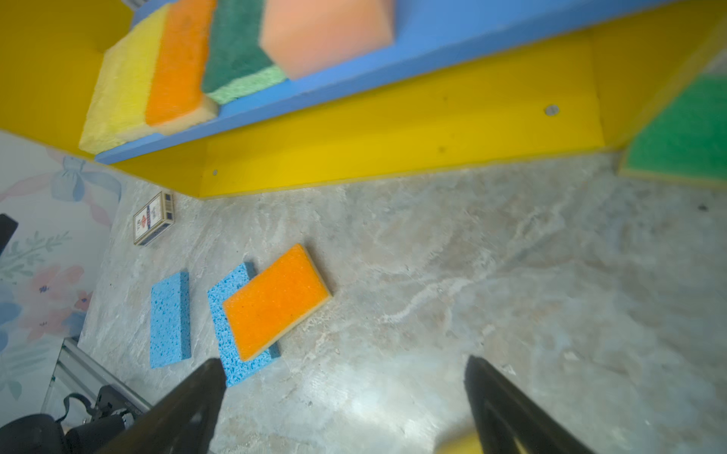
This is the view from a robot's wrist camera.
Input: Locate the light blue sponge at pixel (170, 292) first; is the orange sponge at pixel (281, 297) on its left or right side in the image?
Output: Right
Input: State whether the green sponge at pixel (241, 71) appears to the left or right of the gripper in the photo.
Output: Left
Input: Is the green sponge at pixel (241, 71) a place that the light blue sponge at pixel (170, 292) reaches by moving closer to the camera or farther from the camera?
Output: Closer
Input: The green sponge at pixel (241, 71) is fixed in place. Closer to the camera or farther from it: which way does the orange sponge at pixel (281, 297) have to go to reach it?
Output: Closer
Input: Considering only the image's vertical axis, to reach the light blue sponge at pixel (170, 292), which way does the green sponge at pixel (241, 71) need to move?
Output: Down
